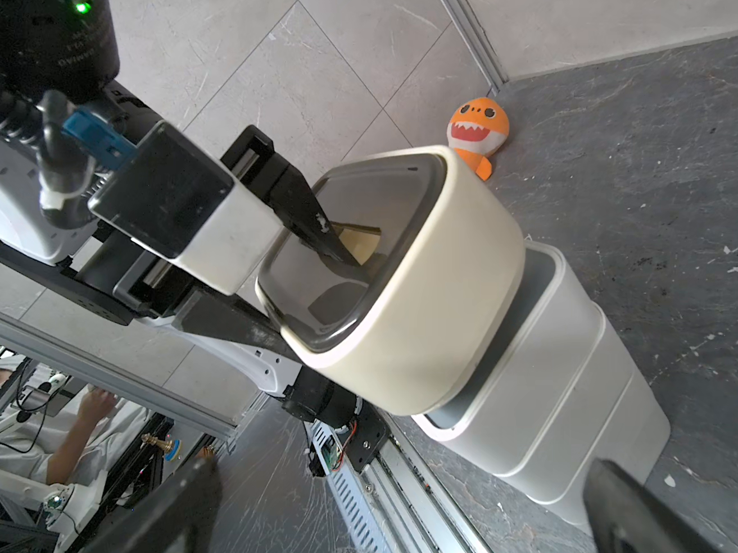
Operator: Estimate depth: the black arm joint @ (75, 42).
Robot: 15.3 centimetres
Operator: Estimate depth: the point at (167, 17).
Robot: 66.1 centimetres
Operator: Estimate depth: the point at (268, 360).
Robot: 48.1 centimetres
